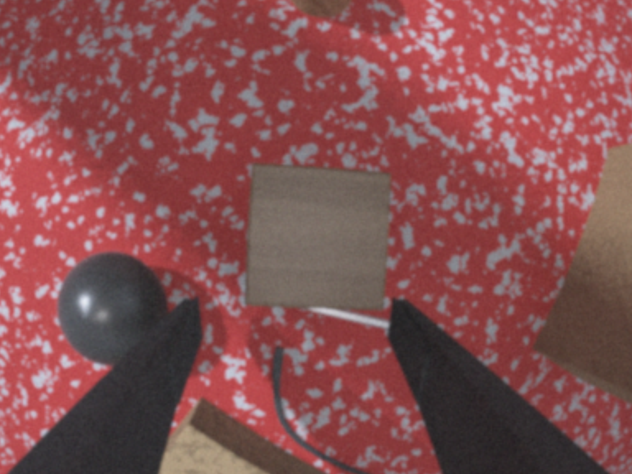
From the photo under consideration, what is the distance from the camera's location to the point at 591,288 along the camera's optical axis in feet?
0.466

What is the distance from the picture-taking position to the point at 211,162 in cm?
14.7

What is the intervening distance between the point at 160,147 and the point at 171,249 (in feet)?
0.141

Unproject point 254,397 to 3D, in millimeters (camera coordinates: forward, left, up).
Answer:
(149, 26, -68)

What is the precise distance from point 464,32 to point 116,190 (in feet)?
0.587

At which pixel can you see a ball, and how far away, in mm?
(109, 305), 104 mm

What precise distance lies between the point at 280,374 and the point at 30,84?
0.182m

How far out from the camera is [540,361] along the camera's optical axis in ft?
0.537

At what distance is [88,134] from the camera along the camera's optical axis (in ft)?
0.464

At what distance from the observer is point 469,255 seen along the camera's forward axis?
159 mm

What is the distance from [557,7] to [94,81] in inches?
10.08

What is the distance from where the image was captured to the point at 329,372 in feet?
0.501

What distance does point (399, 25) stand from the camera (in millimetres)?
155

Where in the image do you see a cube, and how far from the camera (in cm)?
[316,237], 11.0 cm

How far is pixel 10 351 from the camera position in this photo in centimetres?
13.7

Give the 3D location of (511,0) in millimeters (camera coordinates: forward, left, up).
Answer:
(162, -109, 131)
